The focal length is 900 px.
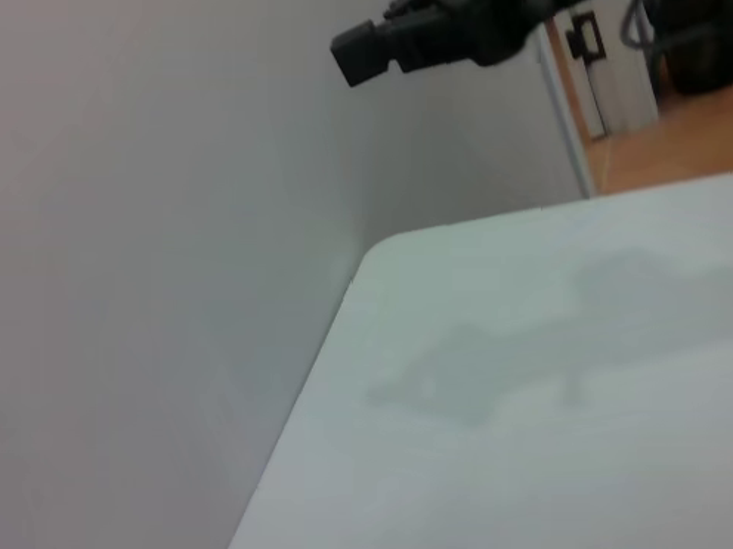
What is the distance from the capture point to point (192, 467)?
0.483 meters

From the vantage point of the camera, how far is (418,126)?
2.716ft

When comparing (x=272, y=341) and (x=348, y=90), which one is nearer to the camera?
(x=272, y=341)

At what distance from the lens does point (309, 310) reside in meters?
0.612

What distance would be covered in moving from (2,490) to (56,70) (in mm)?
198

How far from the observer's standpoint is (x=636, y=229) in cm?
58.0

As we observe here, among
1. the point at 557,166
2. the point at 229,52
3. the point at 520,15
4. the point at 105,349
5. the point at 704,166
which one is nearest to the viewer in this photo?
the point at 520,15

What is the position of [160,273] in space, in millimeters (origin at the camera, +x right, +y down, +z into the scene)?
(-111, 0, 481)

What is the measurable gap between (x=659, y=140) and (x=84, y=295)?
5.516 feet

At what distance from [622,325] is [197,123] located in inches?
10.66

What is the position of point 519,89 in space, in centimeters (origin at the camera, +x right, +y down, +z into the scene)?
(19.0, -23.1, 113.0)

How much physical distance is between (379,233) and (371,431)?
0.235 metres

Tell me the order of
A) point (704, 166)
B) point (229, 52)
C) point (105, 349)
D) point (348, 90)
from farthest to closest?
point (704, 166) > point (348, 90) > point (229, 52) > point (105, 349)

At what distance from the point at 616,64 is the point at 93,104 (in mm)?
1664

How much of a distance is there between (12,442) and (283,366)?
0.215 metres

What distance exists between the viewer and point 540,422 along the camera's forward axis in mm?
479

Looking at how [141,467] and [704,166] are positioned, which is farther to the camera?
[704,166]

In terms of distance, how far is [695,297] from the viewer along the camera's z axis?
50.8 cm

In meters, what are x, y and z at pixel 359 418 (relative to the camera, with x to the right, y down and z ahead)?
(-0.004, 0.086, 0.538)

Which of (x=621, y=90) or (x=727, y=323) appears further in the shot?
(x=621, y=90)

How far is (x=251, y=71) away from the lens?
1.925 feet

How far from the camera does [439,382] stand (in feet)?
1.757

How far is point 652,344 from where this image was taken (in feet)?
1.615
